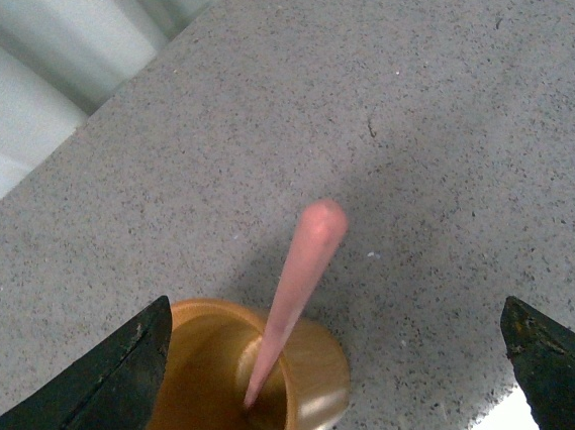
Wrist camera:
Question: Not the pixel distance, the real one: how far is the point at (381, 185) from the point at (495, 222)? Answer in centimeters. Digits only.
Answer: 8.0

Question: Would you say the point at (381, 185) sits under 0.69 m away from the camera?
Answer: Yes

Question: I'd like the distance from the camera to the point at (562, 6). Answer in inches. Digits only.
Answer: 11.5

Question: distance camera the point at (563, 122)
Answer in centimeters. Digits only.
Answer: 26.8

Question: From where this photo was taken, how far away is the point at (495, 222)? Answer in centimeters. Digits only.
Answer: 26.1

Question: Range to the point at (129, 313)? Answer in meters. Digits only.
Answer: 0.317

